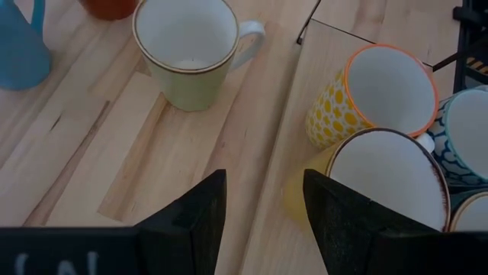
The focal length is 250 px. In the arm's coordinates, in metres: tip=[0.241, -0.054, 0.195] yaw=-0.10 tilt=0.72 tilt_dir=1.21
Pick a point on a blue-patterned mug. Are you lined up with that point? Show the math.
Blue-patterned mug: pixel (458, 130)
Where the gripper would land, going straight down: (218, 211)
Error right in the picture ≈ 0.185 m
Error up in the picture ≈ 0.058 m
Picture right, in the arm's axes = (cos(yaw), sin(yaw)) = (cos(-0.10), sin(-0.10)) = (0.995, -0.100)
Picture up, in the arm's axes = (-sin(yaw), cos(yaw)) = (0.100, 0.995)
Move = error right × picture right + error up × picture up = 0.185 × (0.995, -0.100) + 0.058 × (0.100, 0.995) = (0.190, 0.039) m
Goal = tip + move = (0.241, -0.054) + (0.190, 0.039) = (0.431, -0.015) m
Distance to move = √(0.190² + 0.039²) = 0.194 m
Lined up (within 0.02 m)? 0.194 ≥ 0.02, so no
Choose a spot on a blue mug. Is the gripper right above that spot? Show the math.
Blue mug: pixel (24, 52)
Where the gripper would land, going straight down: (218, 211)
Error right in the picture ≈ -0.218 m
Error up in the picture ≈ 0.156 m
Picture right, in the arm's axes = (cos(yaw), sin(yaw)) = (cos(-0.10), sin(-0.10)) = (0.995, -0.100)
Picture up, in the arm's axes = (-sin(yaw), cos(yaw)) = (0.100, 0.995)
Move = error right × picture right + error up × picture up = -0.218 × (0.995, -0.100) + 0.156 × (0.100, 0.995) = (-0.201, 0.177) m
Goal = tip + move = (0.241, -0.054) + (-0.201, 0.177) = (0.040, 0.123) m
Distance to move = √((-0.201)² + 0.177²) = 0.268 m
Lined up (within 0.02 m)? 0.268 ≥ 0.02, so no
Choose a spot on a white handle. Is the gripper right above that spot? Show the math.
White handle: pixel (424, 140)
Where the gripper would land, going straight down: (218, 211)
Error right in the picture ≈ 0.146 m
Error up in the picture ≈ 0.046 m
Picture right, in the arm's axes = (cos(yaw), sin(yaw)) = (cos(-0.10), sin(-0.10)) = (0.995, -0.100)
Picture up, in the arm's axes = (-sin(yaw), cos(yaw)) = (0.100, 0.995)
Move = error right × picture right + error up × picture up = 0.146 × (0.995, -0.100) + 0.046 × (0.100, 0.995) = (0.150, 0.031) m
Goal = tip + move = (0.241, -0.054) + (0.150, 0.031) = (0.391, -0.023) m
Distance to move = √(0.150² + 0.031²) = 0.153 m
Lined up (within 0.02 m)? 0.153 ≥ 0.02, so no
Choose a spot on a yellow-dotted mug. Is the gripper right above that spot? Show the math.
Yellow-dotted mug: pixel (380, 92)
Where the gripper would land, going straight down: (218, 211)
Error right in the picture ≈ 0.121 m
Error up in the picture ≈ 0.090 m
Picture right, in the arm's axes = (cos(yaw), sin(yaw)) = (cos(-0.10), sin(-0.10)) = (0.995, -0.100)
Picture up, in the arm's axes = (-sin(yaw), cos(yaw)) = (0.100, 0.995)
Move = error right × picture right + error up × picture up = 0.121 × (0.995, -0.100) + 0.090 × (0.100, 0.995) = (0.129, 0.077) m
Goal = tip + move = (0.241, -0.054) + (0.129, 0.077) = (0.370, 0.023) m
Distance to move = √(0.129² + 0.077²) = 0.150 m
Lined up (within 0.02 m)? 0.150 ≥ 0.02, so no
